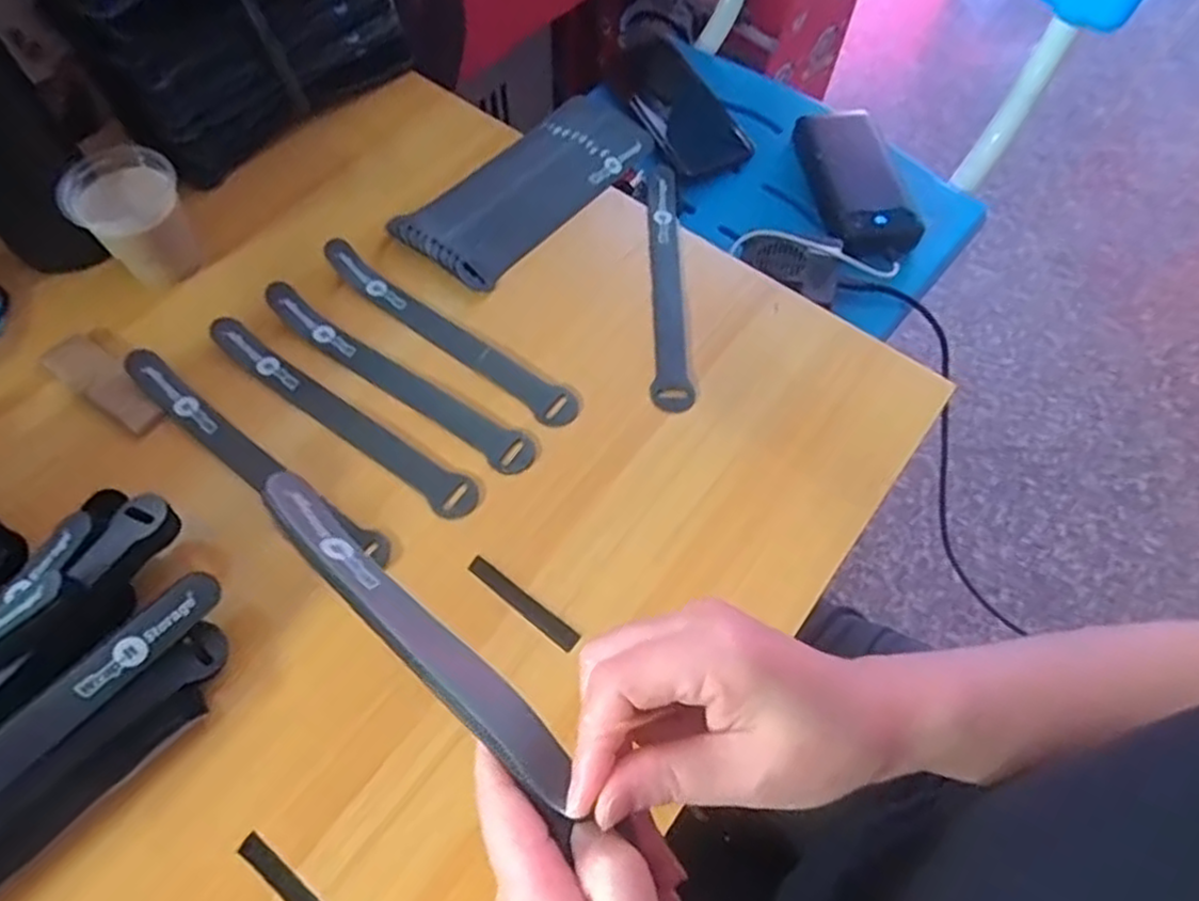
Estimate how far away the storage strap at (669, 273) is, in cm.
51.6
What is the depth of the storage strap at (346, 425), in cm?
45.3
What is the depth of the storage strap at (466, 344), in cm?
48.3
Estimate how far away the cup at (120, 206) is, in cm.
47.1
